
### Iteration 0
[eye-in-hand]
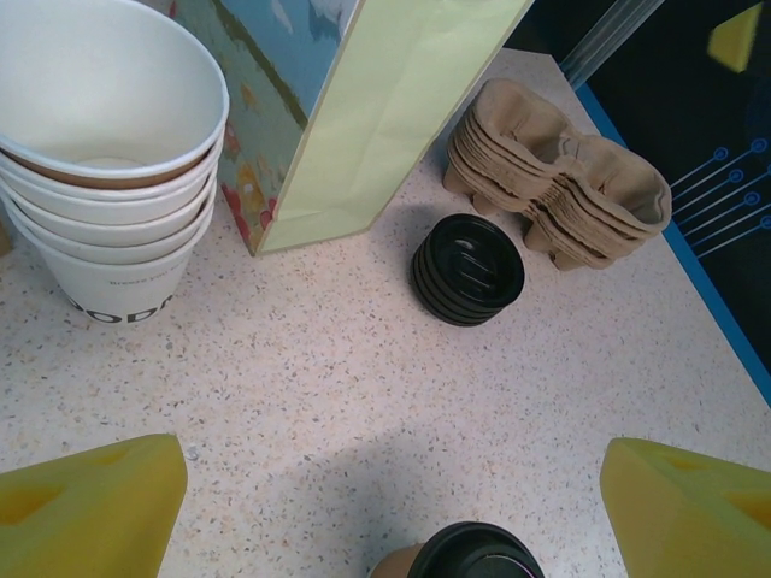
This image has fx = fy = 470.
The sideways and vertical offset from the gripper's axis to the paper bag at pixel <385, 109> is 0.5 cm left and 4.2 cm up.

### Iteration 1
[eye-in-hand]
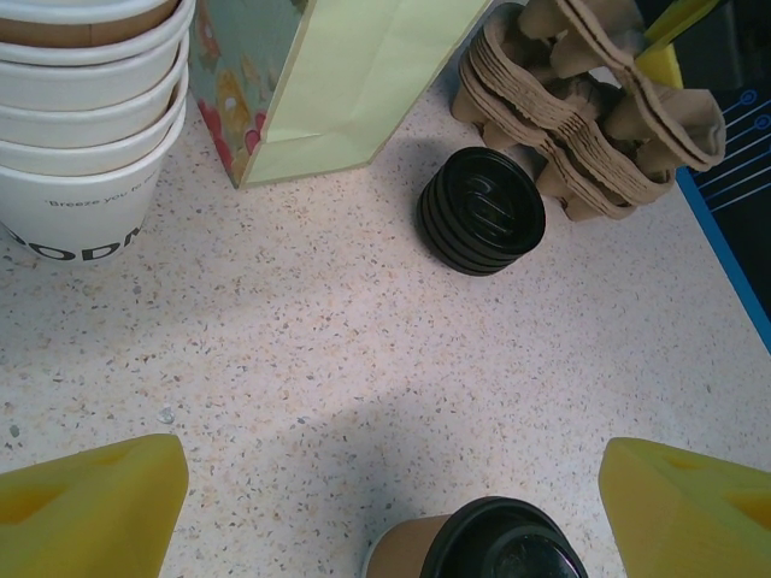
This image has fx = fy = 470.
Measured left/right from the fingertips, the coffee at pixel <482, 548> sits 3.7 cm right.
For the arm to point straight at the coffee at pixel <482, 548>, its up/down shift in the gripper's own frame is 10.6 cm down.

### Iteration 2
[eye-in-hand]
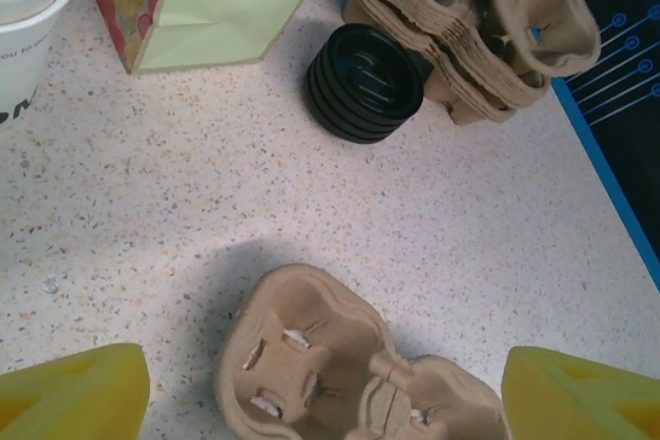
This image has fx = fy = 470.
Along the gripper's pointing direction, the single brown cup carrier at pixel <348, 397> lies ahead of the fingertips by 12.6 cm.
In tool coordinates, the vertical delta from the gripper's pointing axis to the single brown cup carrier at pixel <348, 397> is 15.9 cm down.

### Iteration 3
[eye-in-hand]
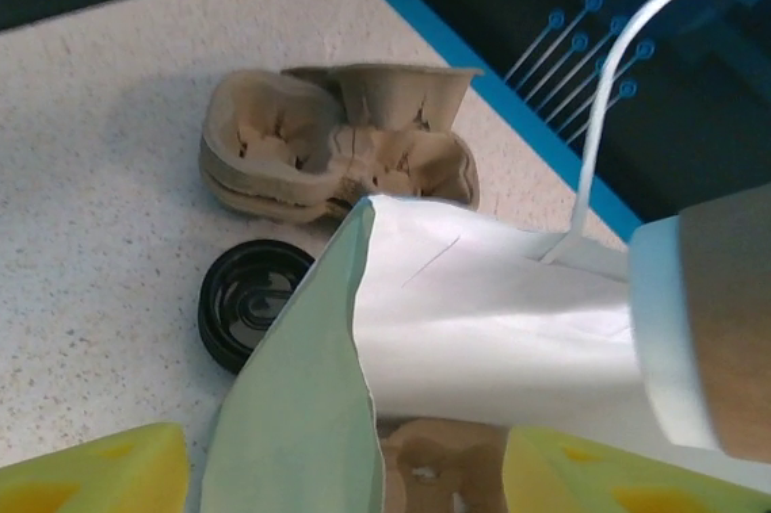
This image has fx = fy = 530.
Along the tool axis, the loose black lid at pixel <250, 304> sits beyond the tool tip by 23.9 cm.

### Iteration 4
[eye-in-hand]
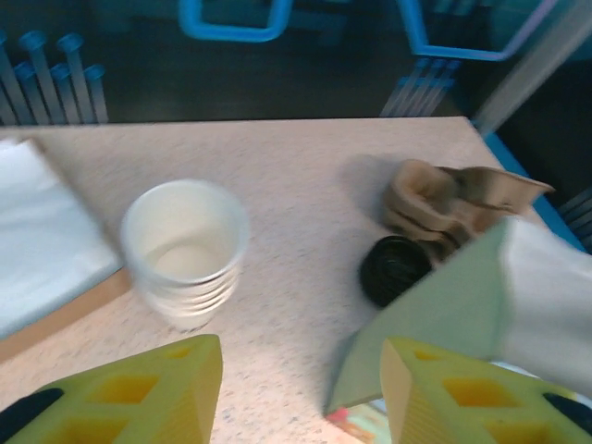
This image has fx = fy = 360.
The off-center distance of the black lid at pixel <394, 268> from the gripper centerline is 12.3 cm right.
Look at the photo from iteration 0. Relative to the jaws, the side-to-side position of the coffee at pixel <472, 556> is 4.0 cm right.
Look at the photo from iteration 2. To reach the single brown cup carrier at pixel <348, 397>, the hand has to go right.
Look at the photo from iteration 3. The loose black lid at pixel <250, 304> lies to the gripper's left.
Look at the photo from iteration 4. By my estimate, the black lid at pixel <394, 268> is 47.5 cm from the camera.
